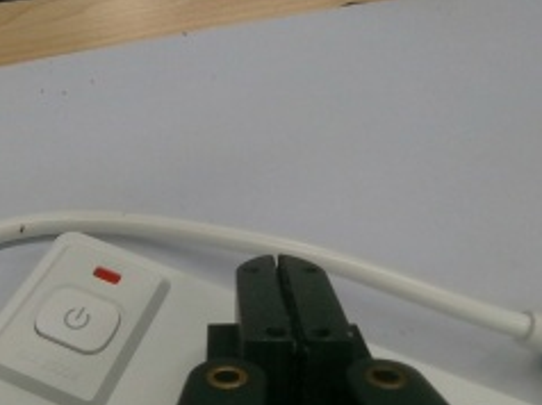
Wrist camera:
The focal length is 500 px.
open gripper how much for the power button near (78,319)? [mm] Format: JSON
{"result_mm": 18}
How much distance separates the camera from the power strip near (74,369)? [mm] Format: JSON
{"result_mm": 106}
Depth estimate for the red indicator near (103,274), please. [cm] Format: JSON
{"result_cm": 12.1}
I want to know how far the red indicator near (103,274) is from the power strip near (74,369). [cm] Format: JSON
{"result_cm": 2.5}
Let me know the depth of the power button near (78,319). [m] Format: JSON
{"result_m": 0.112}
